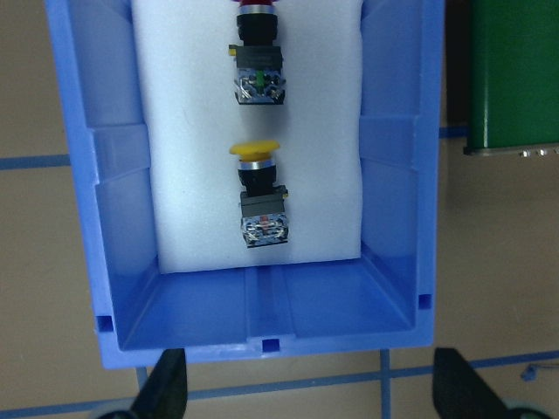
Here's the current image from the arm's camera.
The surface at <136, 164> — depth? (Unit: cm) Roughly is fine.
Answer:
The depth is 29 centimeters.
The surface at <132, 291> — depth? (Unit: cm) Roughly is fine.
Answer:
The depth is 27 centimeters.
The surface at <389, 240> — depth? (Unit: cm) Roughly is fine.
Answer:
The depth is 28 centimeters.
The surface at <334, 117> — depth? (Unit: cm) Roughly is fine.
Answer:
The depth is 33 centimeters.
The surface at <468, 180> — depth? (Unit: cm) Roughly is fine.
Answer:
The depth is 38 centimeters.
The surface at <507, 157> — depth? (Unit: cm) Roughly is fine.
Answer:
The depth is 37 centimeters.
